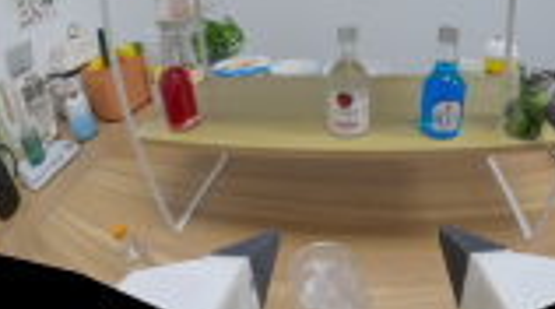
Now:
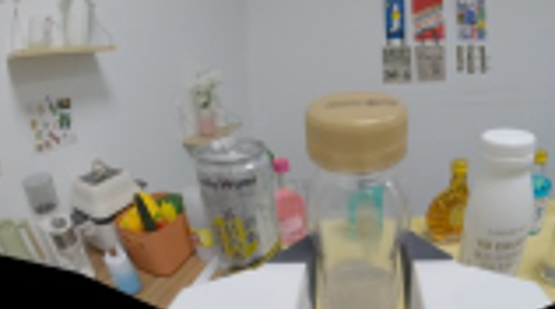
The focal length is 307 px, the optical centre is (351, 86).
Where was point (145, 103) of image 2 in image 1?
out of view
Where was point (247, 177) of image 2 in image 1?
out of view
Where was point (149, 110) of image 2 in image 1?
out of view
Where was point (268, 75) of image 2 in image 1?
out of view
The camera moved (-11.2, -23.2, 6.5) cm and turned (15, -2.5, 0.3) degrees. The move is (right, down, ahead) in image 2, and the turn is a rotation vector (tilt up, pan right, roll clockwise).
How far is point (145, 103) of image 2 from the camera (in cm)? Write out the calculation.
In image 1: out of view, so can't triangulate
Estimated depth ≈ 103.1 cm
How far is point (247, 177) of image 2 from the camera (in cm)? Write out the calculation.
In image 1: out of view, so can't triangulate
Estimated depth ≈ 18.5 cm
